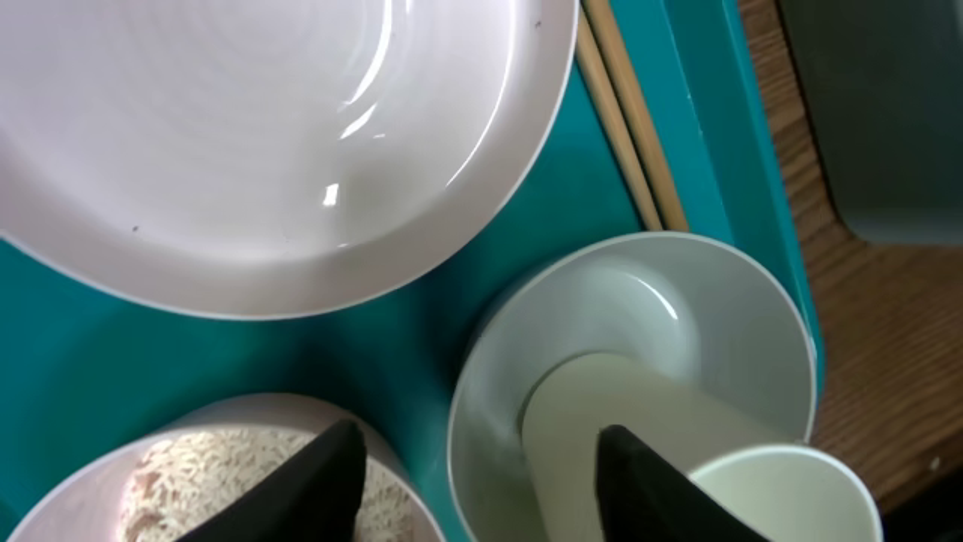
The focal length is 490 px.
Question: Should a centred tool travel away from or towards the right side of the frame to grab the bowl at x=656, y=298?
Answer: Towards.

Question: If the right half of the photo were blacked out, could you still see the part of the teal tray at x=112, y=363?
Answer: Yes.

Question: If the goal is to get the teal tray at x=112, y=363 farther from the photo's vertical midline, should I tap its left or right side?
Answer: Right.

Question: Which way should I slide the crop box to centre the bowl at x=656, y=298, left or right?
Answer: Right.

